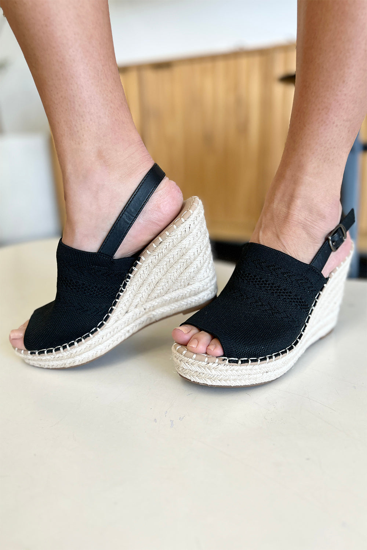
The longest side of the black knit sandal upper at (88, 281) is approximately 20 centimeters.
